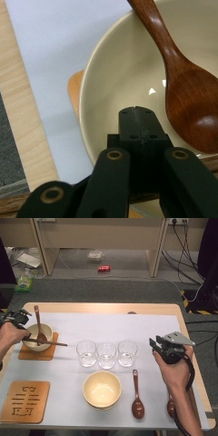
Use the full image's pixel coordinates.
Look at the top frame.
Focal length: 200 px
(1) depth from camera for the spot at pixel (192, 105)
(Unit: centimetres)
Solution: It's about 12.5 centimetres away.
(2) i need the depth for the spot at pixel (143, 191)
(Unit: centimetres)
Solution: Looks like 8.0 centimetres.
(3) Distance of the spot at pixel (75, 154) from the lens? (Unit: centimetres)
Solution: Around 17.2 centimetres.
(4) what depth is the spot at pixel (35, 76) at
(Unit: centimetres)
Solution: About 18.7 centimetres from the camera.
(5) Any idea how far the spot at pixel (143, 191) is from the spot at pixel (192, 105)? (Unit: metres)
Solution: approx 0.070 metres
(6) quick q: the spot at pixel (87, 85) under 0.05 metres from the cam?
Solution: No
